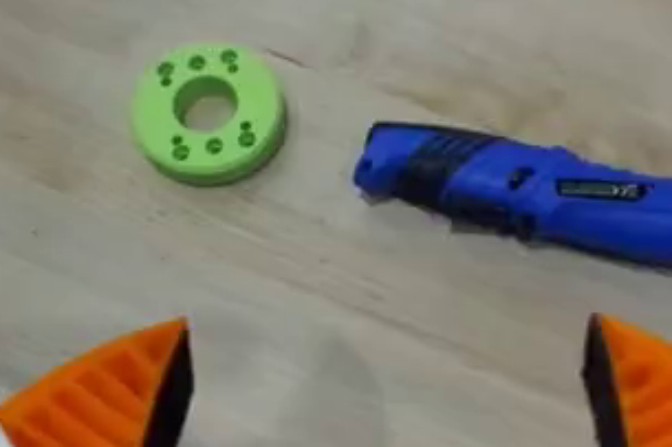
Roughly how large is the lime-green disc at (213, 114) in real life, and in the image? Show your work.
Actual size ≈ 8.8 cm
Edge pixels: (133, 114), (285, 114)
Size in pixels = 285 − 133 = 152 px
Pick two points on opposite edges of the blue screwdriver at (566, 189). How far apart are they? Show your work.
Actual size ≈ 4.9 cm
Edge pixels: (556, 244), (573, 155)
Size in pixels = √((573 − 556)² + (244 − 155)²) = 91 px
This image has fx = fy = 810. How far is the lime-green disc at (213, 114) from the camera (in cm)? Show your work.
Depth = focal length × actual size / size in pixels = 810 × 8.8 / 152 = 46.9 cm
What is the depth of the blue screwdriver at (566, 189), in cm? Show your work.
Depth = focal length × actual size / size in pixels = 810 × 4.9 / 91 = 43.6 cm
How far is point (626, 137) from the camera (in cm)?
48.4
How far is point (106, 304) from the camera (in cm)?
45.3
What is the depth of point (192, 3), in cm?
51.8
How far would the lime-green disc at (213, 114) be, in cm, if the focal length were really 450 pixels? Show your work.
Depth = focal length × actual size / size in pixels = 450 × 8.8 / 152 = 26.1 cm
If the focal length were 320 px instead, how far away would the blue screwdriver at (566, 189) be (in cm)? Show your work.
Depth = focal length × actual size / size in pixels = 320 × 4.9 / 91 = 17.2 cm
